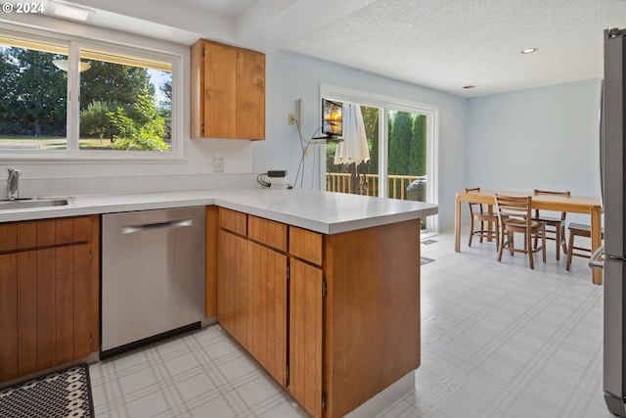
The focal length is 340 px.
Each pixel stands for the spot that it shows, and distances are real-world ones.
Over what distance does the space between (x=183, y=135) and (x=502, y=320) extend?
2850 mm

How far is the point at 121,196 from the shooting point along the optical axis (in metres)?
2.40

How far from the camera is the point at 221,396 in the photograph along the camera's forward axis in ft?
5.54

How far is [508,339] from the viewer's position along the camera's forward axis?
223 centimetres

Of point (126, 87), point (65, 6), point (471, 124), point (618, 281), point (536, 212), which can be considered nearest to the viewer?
point (618, 281)

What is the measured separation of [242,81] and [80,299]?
1936 mm

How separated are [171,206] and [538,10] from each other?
3143 mm

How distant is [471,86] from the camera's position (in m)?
5.27

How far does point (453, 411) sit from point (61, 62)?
3.18 meters

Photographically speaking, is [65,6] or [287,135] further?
[287,135]

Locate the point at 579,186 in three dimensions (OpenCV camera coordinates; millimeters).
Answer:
(3937, -332, 5078)

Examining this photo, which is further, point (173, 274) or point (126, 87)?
point (126, 87)

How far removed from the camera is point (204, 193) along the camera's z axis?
261cm

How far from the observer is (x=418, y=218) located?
166 cm

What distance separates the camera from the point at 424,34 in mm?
3211

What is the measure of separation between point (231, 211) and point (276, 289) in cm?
67

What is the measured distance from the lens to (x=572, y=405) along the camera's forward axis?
1.60 metres

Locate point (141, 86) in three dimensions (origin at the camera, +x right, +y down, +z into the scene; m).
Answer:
(-1.36, -0.97, 2.72)

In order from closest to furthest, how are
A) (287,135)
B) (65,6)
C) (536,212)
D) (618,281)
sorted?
(618,281), (65,6), (287,135), (536,212)

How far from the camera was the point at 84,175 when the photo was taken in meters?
2.42

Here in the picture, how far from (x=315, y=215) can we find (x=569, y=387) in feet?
5.19

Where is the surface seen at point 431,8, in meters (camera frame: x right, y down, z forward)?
(0.93, -1.57, 2.69)

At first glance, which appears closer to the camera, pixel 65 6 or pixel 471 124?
pixel 65 6
